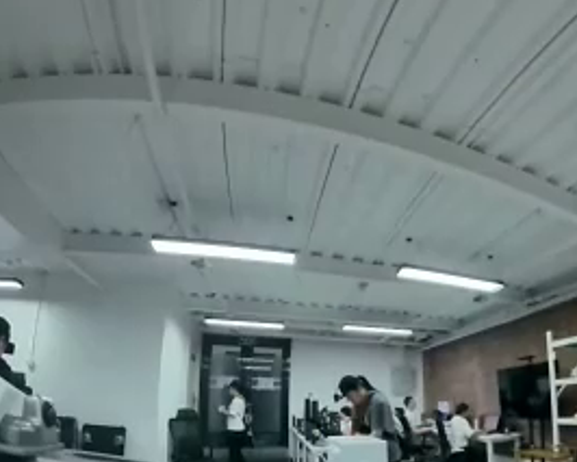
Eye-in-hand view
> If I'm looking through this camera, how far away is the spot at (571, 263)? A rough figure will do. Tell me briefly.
2.7 meters.
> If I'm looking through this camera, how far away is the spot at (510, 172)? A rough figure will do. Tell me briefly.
2.0 meters.
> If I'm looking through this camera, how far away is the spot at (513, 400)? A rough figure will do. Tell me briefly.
3.0 meters.
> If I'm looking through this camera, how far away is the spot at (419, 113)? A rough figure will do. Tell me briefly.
1.9 meters.
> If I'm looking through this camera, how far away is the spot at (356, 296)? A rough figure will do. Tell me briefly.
4.6 meters.
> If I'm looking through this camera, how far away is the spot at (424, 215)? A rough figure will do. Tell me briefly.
2.7 meters.
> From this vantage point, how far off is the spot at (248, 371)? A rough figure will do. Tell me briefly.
Looks like 5.7 meters.
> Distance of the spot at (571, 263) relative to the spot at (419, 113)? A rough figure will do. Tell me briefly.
Around 2.6 meters.
